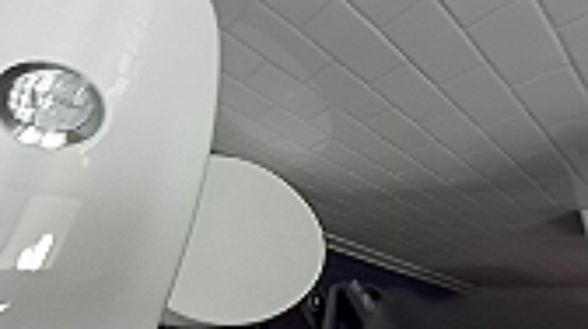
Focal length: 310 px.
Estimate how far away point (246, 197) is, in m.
0.74
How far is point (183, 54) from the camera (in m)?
0.27
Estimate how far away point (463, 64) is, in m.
0.46
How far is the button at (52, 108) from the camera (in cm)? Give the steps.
True size ≈ 5.3 cm
Edges: (52, 64), (52, 145)
Size in the image = 145 - 64 = 81 px
Depth = focal length * true size / size in the image = 310 * 5.3 / 81 = 20.3 cm
